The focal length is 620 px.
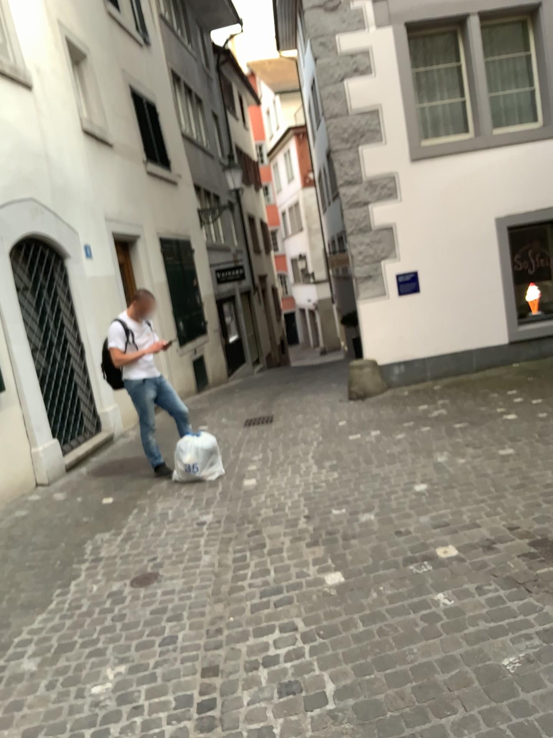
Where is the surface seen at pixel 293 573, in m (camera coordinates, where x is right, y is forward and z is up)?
(0.08, 3.25, -1.08)

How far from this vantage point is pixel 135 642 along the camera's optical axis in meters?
2.88

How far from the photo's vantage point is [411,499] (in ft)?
12.8

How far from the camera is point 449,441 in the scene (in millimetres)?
4953

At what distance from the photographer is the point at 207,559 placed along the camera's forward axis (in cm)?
365

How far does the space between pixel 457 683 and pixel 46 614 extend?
2.17 meters

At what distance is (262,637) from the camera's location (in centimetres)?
274

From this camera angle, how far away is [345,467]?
15.9 ft

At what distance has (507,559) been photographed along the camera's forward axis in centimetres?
291

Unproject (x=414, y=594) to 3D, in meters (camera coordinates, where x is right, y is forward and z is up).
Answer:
(0.62, 2.80, -1.02)

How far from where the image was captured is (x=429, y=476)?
14.0ft

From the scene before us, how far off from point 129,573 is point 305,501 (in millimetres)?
1271

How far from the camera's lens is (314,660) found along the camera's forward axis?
250 cm

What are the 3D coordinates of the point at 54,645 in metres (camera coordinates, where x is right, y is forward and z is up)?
(-1.06, 2.96, -1.33)

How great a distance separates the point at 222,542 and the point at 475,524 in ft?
5.01
